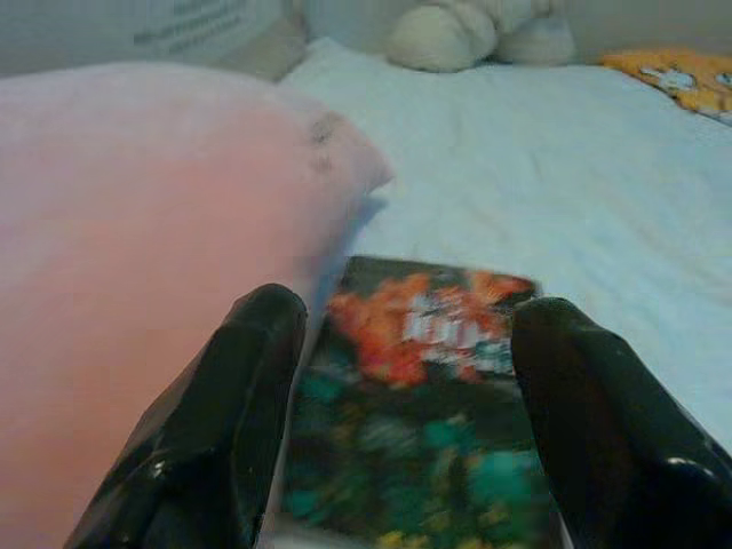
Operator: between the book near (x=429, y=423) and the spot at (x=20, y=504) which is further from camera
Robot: the book near (x=429, y=423)
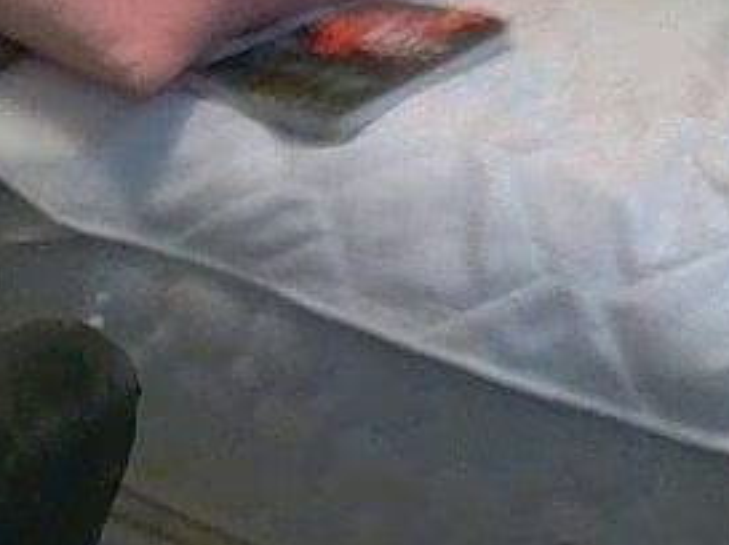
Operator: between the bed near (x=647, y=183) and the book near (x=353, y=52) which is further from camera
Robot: the book
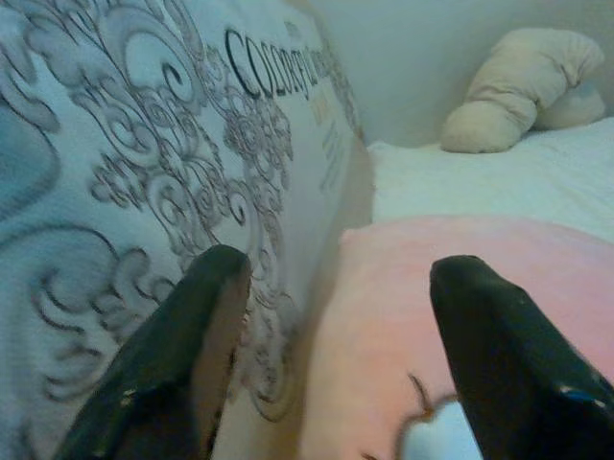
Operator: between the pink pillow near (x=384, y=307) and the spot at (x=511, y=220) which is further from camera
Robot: the spot at (x=511, y=220)
